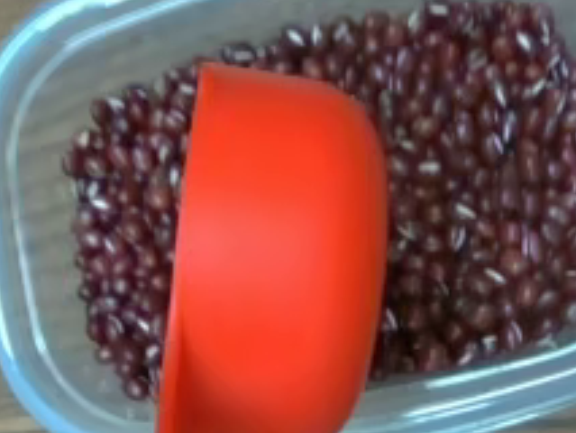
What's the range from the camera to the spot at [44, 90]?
21.7 cm
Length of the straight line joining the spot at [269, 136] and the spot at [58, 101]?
11.6 cm
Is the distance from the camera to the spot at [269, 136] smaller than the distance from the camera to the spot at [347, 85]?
Yes
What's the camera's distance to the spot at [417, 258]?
21.3 cm
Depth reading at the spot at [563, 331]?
20.6 cm
